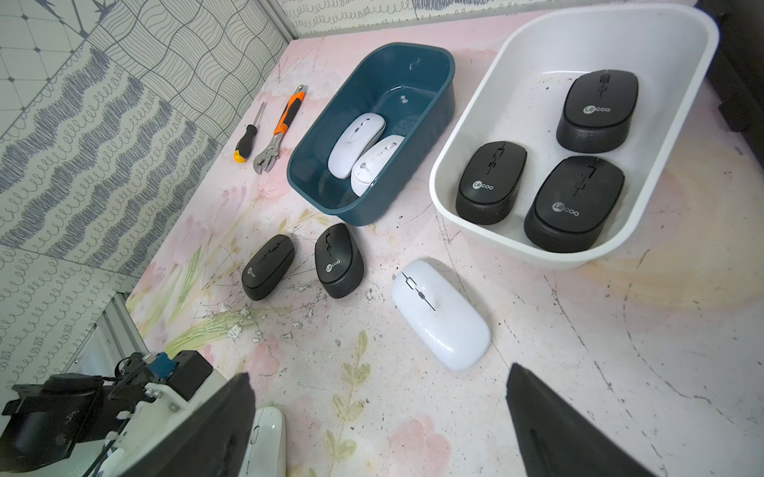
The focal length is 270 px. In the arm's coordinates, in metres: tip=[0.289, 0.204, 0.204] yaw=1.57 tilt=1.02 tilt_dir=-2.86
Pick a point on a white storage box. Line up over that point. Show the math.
White storage box: at (659, 40)
Going straight down, the gripper lands at: (461, 388)
Error right in the image ≈ 0.221 m
Error up in the image ≈ 0.262 m
Image right, in the arm's axes = (cos(yaw), sin(yaw)) = (cos(1.57), sin(1.57)) = (0.001, 1.000)
Image up, in the arm's axes = (-sin(yaw), cos(yaw)) = (-1.000, 0.001)
Move = error right · image right + error up · image up = 0.221 · (0.001, 1.000) + 0.262 · (-1.000, 0.001) = (-0.262, 0.221) m
Target = tip + move = (0.289, 0.204) + (-0.262, 0.221) = (0.027, 0.425) m
Distance to move = √((-0.262)² + 0.221²) = 0.343 m
Lined up before the move (within 0.02 m)? 0.343 ≥ 0.02, so no
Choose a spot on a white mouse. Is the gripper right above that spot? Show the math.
White mouse: at (449, 325)
Going straight down, the gripper lands at: (461, 388)
Error right in the image ≈ 0.000 m
Error up in the image ≈ 0.049 m
Image right, in the arm's axes = (cos(yaw), sin(yaw)) = (cos(1.57), sin(1.57)) = (0.001, 1.000)
Image up, in the arm's axes = (-sin(yaw), cos(yaw)) = (-1.000, 0.001)
Move = error right · image right + error up · image up = 0.000 · (0.001, 1.000) + 0.049 · (-1.000, 0.001) = (-0.049, 0.000) m
Target = tip + move = (0.289, 0.204) + (-0.049, 0.000) = (0.240, 0.204) m
Distance to move = √((-0.049)² + 0.000²) = 0.049 m
Lined up (within 0.02 m)? 0.049 ≥ 0.02, so no
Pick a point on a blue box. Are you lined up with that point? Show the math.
Blue box: at (399, 85)
Going straight down, the gripper lands at: (461, 388)
Error right in the image ≈ -0.039 m
Error up in the image ≈ 0.401 m
Image right, in the arm's axes = (cos(yaw), sin(yaw)) = (cos(1.57), sin(1.57)) = (0.001, 1.000)
Image up, in the arm's axes = (-sin(yaw), cos(yaw)) = (-1.000, 0.001)
Move = error right · image right + error up · image up = -0.039 · (0.001, 1.000) + 0.401 · (-1.000, 0.001) = (-0.401, -0.039) m
Target = tip + move = (0.289, 0.204) + (-0.401, -0.039) = (-0.112, 0.165) m
Distance to move = √((-0.401)² + (-0.039)²) = 0.403 m
Lined up (within 0.02 m)? 0.403 ≥ 0.02, so no
